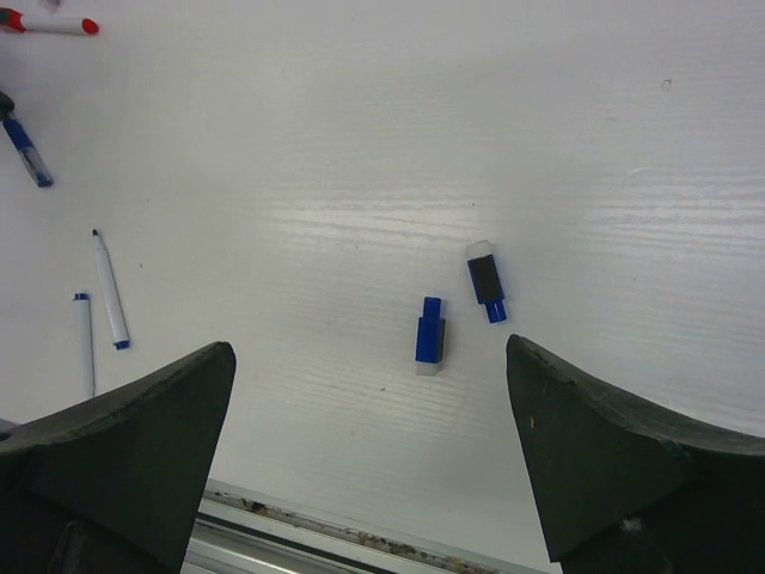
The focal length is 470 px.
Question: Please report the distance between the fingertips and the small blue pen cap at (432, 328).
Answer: 94 millimeters

